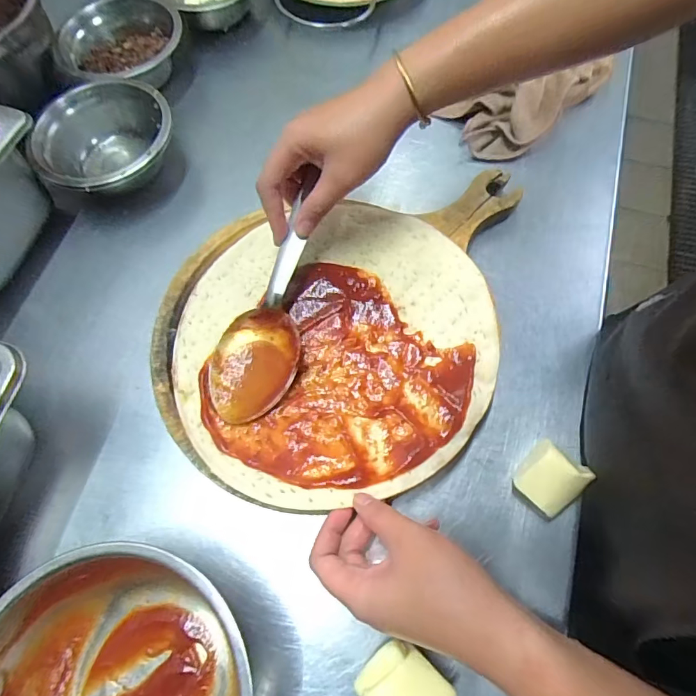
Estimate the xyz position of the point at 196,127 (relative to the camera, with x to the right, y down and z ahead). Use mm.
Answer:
(-171, -248, 502)

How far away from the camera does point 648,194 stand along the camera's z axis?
1.431 m

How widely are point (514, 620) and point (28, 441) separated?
0.364 m

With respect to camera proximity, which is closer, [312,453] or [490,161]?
[312,453]

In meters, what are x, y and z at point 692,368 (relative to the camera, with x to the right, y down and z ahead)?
(0.157, 0.009, 0.203)

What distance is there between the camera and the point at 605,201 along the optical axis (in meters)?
0.439

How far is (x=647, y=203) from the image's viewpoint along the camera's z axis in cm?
142.4

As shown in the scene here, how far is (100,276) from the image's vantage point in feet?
1.373

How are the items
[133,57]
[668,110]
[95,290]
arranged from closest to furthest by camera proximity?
[95,290] → [133,57] → [668,110]

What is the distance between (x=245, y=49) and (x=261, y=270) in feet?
1.081

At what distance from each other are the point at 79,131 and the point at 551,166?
0.479 meters

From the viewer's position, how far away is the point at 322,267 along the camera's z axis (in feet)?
1.252

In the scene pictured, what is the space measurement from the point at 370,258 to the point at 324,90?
0.279 m

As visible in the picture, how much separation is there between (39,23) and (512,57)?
0.487m

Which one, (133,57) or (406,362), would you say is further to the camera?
(133,57)

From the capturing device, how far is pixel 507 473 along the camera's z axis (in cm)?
34.7

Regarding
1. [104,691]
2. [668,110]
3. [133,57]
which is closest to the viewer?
[104,691]

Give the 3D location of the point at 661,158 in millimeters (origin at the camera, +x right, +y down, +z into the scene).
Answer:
(1023, -619, 1455)

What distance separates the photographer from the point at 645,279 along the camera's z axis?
4.347ft

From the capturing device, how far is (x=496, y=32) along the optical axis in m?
0.273

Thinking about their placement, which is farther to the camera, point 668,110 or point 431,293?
point 668,110

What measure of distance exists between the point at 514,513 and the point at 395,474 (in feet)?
0.332

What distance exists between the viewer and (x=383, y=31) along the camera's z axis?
0.527 m
